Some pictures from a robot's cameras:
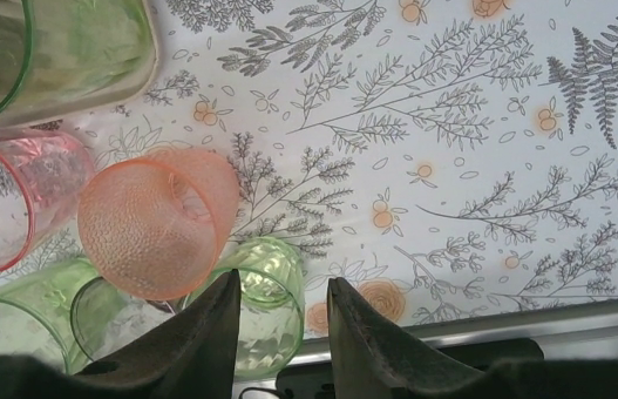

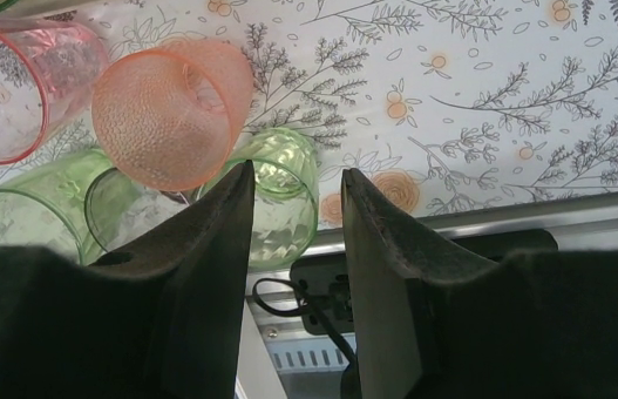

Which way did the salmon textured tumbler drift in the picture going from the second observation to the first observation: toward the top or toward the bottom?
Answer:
Toward the bottom.
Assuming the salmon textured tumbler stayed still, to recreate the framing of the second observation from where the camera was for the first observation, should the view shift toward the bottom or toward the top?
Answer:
Toward the bottom.
